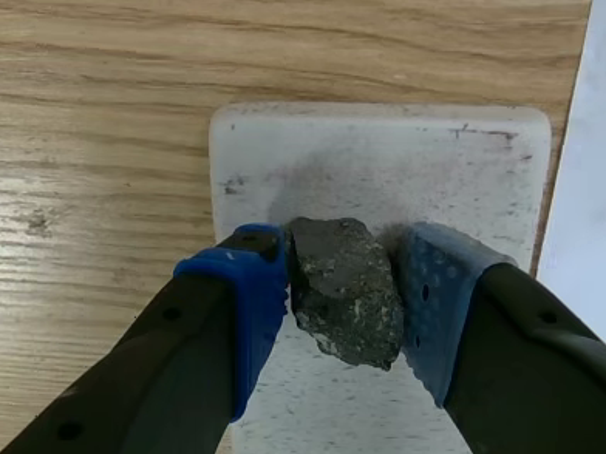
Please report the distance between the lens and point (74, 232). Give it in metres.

0.14 metres.

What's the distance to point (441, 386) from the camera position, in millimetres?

120 millimetres.

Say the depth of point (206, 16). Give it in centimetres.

11 centimetres.

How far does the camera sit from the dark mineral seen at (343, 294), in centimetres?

12 centimetres.

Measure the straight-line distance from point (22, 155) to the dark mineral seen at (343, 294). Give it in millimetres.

74 millimetres.

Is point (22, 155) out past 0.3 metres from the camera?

No.

